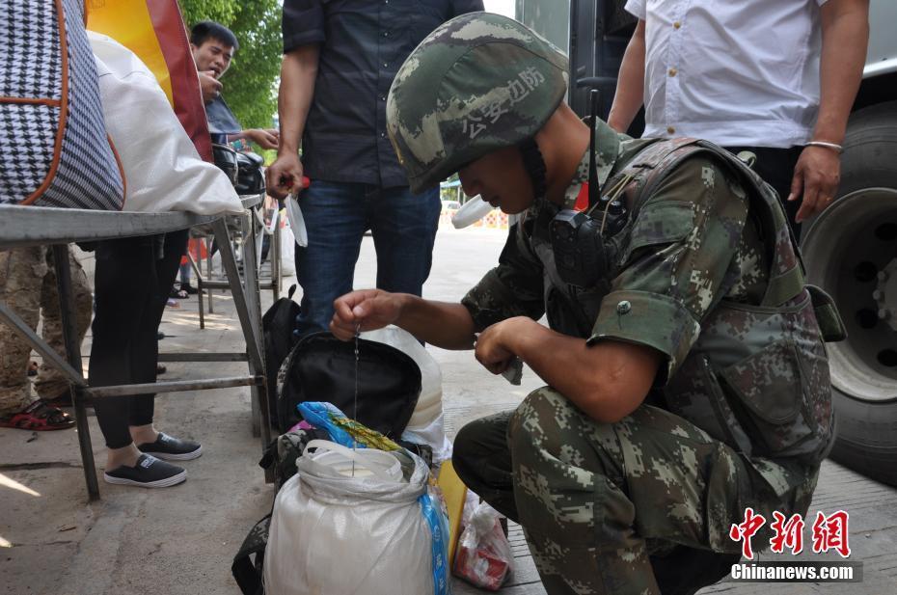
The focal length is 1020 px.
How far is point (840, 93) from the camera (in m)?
1.82
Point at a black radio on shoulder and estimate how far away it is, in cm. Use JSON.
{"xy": [588, 229], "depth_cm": 135.3}
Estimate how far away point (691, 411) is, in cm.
149.3
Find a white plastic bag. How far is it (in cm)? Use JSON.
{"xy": [153, 141], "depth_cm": 161.8}
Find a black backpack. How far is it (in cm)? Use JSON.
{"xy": [338, 382], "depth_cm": 211.3}
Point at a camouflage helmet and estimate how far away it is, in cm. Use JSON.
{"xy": [471, 94], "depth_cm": 143.2}
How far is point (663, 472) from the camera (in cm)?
142.7
